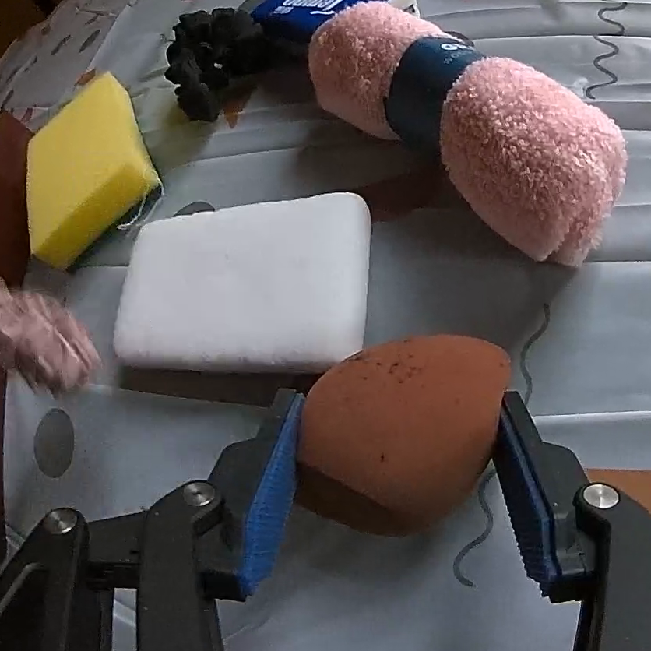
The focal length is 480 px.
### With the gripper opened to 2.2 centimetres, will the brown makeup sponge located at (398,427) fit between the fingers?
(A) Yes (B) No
B

